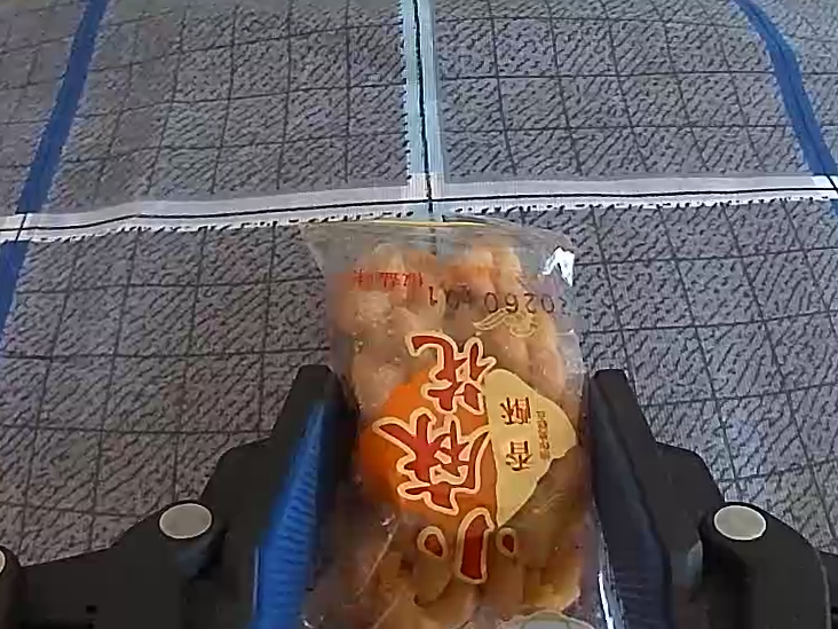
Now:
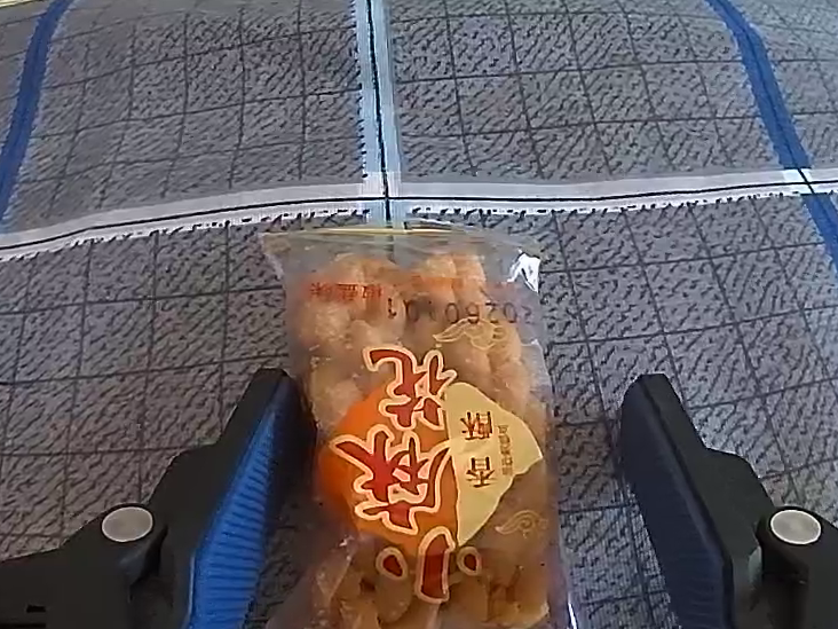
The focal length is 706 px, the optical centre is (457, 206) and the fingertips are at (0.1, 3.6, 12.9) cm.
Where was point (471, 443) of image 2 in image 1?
[510, 428]
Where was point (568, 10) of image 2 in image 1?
[608, 17]
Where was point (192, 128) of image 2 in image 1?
[237, 114]
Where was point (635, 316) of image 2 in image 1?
[668, 309]
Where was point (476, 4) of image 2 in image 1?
[520, 6]
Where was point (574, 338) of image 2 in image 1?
[609, 327]
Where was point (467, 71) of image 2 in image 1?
[510, 71]
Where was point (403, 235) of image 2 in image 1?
[444, 228]
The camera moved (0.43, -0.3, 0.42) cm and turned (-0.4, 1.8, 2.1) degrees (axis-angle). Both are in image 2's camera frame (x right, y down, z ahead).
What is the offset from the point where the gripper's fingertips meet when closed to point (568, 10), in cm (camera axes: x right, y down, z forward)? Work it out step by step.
Match in image 1: (608, 17)
Lens distortion: too large to triangulate
Depth by eye ≈ 20.0 cm
Right of the camera ≈ 3.3 cm
Down from the camera ≈ -5.8 cm
From the fingertips = (right, down, depth) - fingertips = (3.3, -5.8, 20.0) - (0.1, 3.6, 12.9) = (3.2, -9.4, 7.1) cm
If I closed now, would that point be between the fingertips? no
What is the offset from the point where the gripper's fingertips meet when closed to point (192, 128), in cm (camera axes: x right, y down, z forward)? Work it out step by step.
Match in image 1: (237, 114)
Lens distortion: too large to triangulate
Depth by eye ≈ 16.9 cm
Right of the camera ≈ -6.7 cm
Down from the camera ≈ -2.0 cm
From the fingertips = (right, down, depth) - fingertips = (-6.7, -2.0, 16.9) - (0.1, 3.6, 12.9) = (-6.8, -5.6, 4.0) cm
If I closed now, would that point be between the fingertips? no
